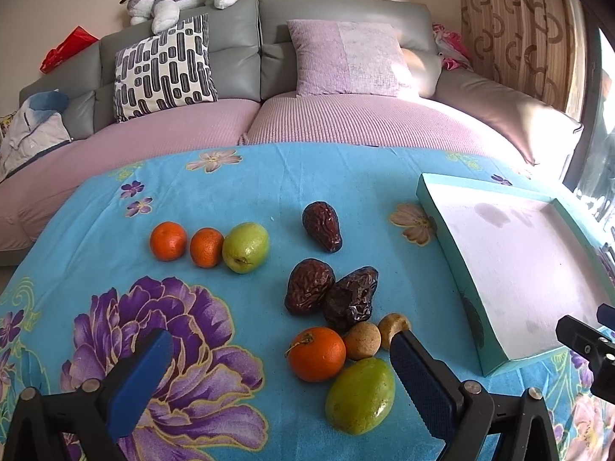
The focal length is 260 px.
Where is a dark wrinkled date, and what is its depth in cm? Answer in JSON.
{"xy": [311, 277], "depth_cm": 18.4}
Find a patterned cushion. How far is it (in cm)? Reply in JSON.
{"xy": [162, 72], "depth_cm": 65.7}
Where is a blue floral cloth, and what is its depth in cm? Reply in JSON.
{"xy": [228, 428], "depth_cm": 13.3}
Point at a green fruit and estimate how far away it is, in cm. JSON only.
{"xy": [361, 396], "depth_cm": 11.9}
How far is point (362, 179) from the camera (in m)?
0.324
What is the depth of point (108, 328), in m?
0.182
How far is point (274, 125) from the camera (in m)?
0.517
